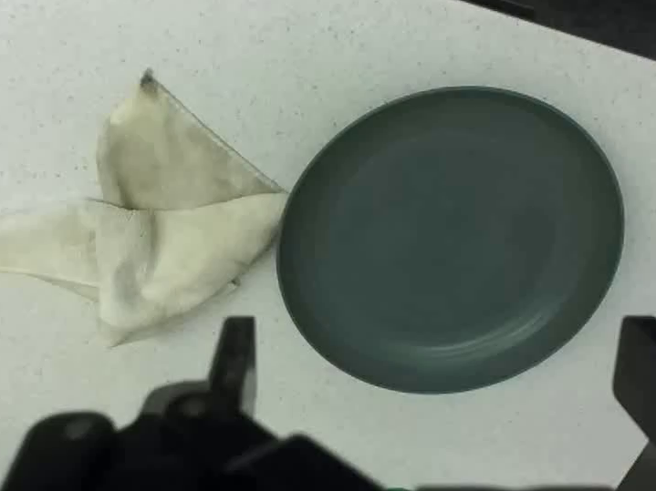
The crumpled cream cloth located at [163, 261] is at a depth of 48.6 cm.
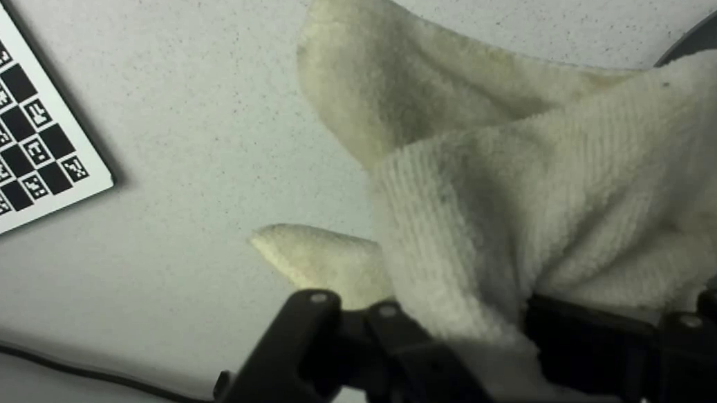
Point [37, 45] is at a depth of 48.8 cm.
